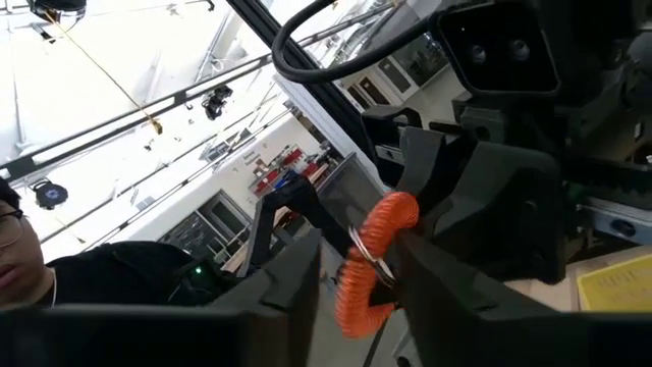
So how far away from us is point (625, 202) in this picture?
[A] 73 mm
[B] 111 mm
[B] 111 mm
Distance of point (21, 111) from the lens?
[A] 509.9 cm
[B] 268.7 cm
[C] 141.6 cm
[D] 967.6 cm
[B] 268.7 cm
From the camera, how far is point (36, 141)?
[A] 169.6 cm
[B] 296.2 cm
[B] 296.2 cm
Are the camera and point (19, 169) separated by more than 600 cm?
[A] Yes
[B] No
[B] No
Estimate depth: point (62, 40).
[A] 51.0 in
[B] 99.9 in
[B] 99.9 in
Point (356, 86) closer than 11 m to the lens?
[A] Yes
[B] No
[A] Yes
